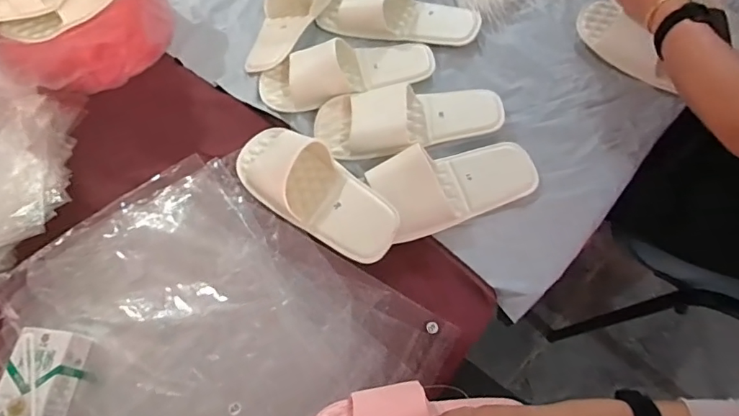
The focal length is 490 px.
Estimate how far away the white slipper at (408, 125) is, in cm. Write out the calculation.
Edges: (314, 135), (498, 95)
Physical size parallel to the image plane ≈ 27.2 cm
Size in pixels = √((498 − 314)² + (135 − 95)²) = 188 px
Depth = focal length × physical size ÷ size in pixels = 490 × 27.2 ÷ 188 = 70.9 cm
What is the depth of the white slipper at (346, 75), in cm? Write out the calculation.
Edges: (259, 94), (430, 47)
Physical size parallel to the image plane ≈ 27.0 cm
Size in pixels = √((430 − 259)² + (94 − 47)²) = 177 px
Depth = focal length × physical size ÷ size in pixels = 490 × 27.0 ÷ 177 = 74.7 cm
